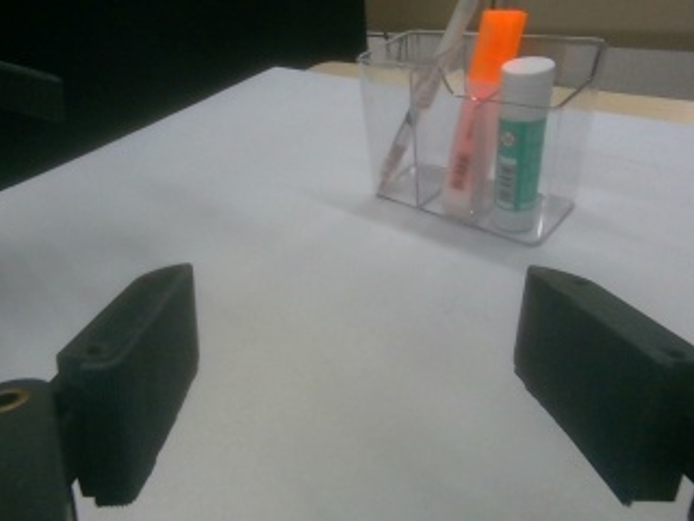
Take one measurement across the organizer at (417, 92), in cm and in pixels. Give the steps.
Real span ~ 13.0 cm
Edge pixels: (368, 133), (585, 142)
Span in the image = sqrt((585 - 368)**2 + (142 - 133)**2) = 217 px
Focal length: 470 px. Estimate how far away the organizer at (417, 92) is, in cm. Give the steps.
Distance = focal length * real span / span in the image = 470 * 13.0 / 217 = 28.2 cm
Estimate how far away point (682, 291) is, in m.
0.236
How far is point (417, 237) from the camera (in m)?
0.307
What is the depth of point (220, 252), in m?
0.332
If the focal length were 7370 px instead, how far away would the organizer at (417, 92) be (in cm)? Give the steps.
Distance = focal length * real span / span in the image = 7370 * 13.0 / 217 = 441.5 cm
